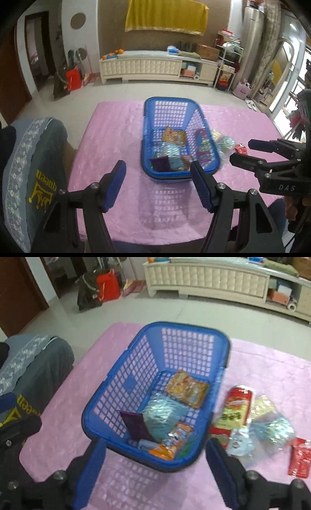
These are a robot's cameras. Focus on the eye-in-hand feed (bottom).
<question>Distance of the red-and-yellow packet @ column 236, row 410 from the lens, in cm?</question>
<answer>The red-and-yellow packet @ column 236, row 410 sits about 30.7 cm away.</answer>
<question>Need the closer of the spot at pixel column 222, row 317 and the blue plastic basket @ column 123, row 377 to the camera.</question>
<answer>The blue plastic basket @ column 123, row 377 is closer.</answer>
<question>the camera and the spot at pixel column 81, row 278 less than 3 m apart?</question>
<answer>yes</answer>
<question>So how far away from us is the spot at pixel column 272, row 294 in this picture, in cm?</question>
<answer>It's roughly 114.1 cm from the lens.</answer>
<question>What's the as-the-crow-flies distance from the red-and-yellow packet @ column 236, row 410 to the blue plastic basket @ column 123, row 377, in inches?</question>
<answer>Estimated: 8.8 in.</answer>
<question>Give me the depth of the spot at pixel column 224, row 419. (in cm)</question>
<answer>Approximately 30.9 cm.</answer>
